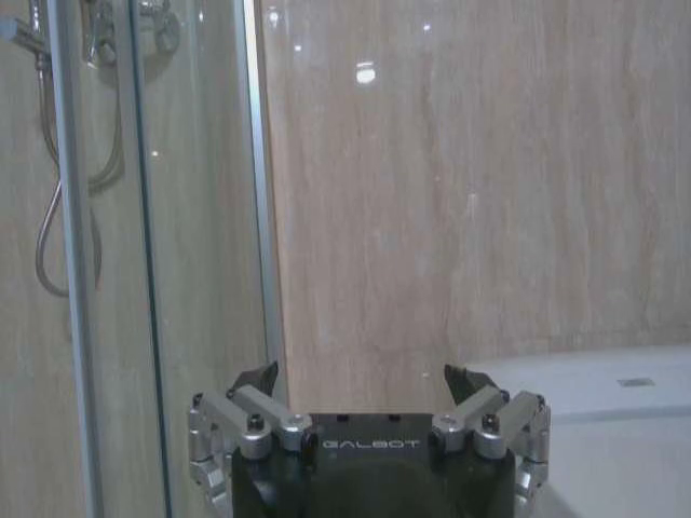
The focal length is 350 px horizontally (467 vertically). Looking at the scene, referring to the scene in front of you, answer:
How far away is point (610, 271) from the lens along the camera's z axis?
0.702m

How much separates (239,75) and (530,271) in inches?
26.06

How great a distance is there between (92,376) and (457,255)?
593 millimetres

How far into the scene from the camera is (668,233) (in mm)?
674

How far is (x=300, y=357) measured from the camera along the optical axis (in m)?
0.696

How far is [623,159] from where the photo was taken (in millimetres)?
685

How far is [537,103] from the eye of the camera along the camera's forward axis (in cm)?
69.9

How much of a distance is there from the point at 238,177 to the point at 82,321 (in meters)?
0.357

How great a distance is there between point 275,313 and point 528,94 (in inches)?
23.95

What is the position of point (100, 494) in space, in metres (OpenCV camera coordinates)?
(-0.226, 0.155, 0.320)

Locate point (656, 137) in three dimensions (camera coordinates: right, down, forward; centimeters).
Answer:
(59.8, -19.1, 66.6)

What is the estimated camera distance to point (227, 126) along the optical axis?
0.596 m

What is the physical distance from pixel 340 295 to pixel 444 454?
587 mm

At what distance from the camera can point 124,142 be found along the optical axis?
356mm

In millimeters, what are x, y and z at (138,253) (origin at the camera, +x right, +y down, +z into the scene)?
(-214, -12, 356)

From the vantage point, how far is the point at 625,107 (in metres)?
0.678

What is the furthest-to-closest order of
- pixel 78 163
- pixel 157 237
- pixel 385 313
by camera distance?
pixel 385 313 > pixel 157 237 > pixel 78 163

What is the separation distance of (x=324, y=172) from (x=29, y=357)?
2.270 feet

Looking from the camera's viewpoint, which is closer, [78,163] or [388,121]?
[78,163]

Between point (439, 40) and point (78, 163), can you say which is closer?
point (78, 163)

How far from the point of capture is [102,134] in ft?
1.099

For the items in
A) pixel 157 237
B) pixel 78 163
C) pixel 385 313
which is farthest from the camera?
pixel 385 313
